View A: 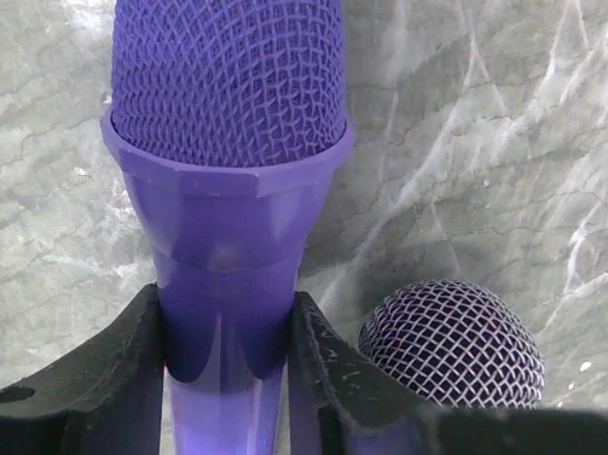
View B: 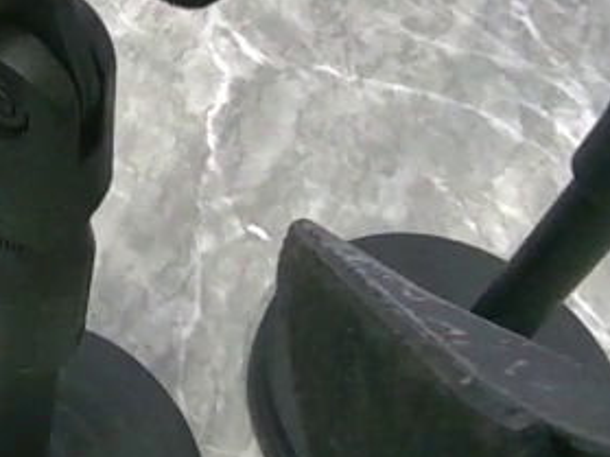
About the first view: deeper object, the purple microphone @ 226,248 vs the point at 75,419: The purple microphone @ 226,248.
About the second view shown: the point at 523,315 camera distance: 0.269 metres.
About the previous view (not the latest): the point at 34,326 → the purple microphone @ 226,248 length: 0.100 metres.
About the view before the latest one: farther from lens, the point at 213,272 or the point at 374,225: The point at 374,225.
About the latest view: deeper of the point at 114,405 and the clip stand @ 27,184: The point at 114,405.
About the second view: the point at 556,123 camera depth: 0.414 metres.
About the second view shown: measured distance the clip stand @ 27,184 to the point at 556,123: 0.317 metres.
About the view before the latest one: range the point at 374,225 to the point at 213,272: 0.063 metres.
